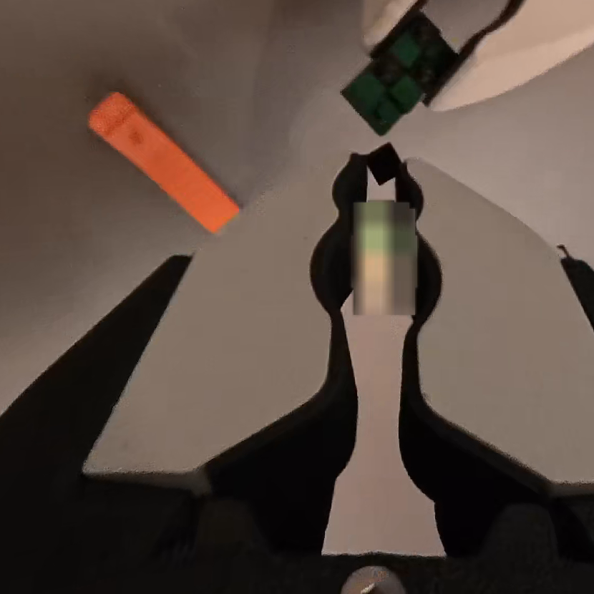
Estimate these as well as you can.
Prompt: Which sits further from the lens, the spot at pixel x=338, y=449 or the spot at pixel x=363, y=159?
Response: the spot at pixel x=363, y=159

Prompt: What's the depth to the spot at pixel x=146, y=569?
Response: 5.9 centimetres

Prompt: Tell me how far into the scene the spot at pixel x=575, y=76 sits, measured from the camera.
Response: 23.3 centimetres

